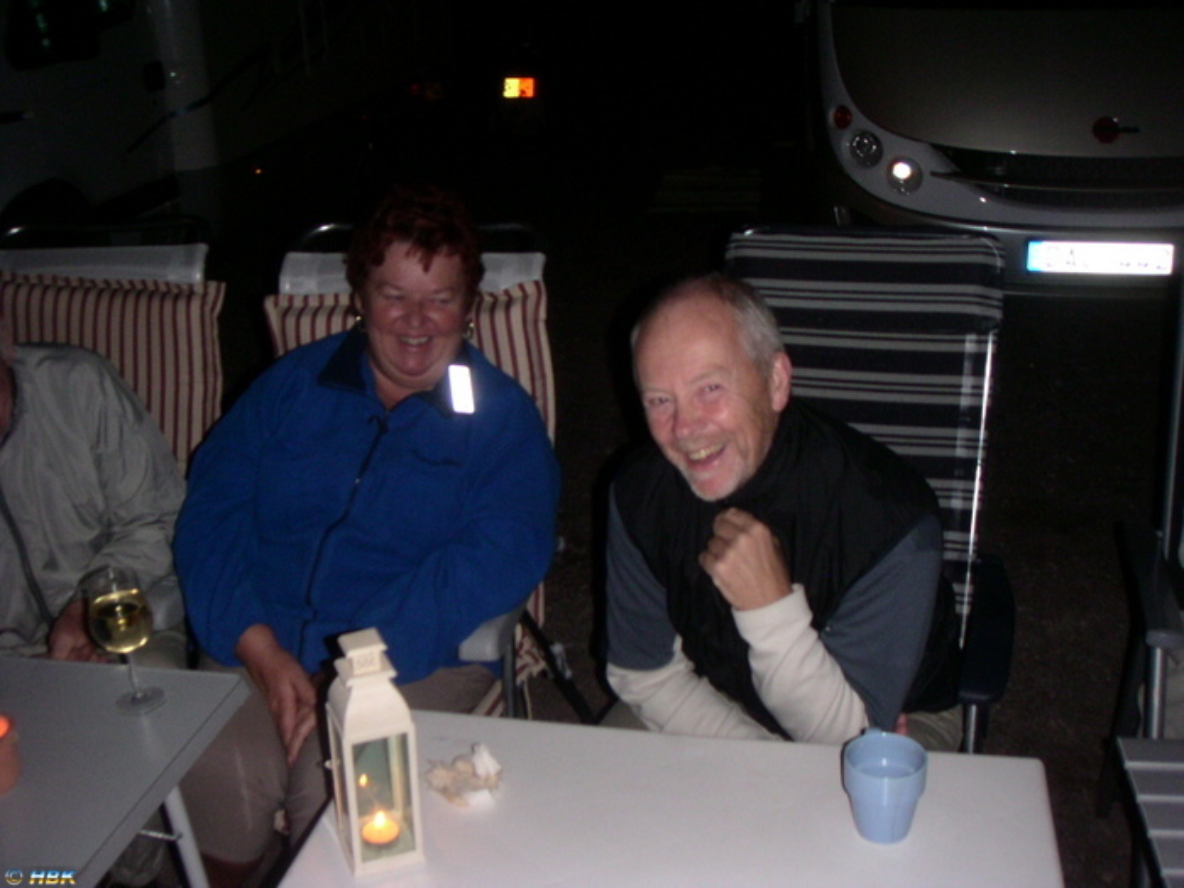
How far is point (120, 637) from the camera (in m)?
1.69
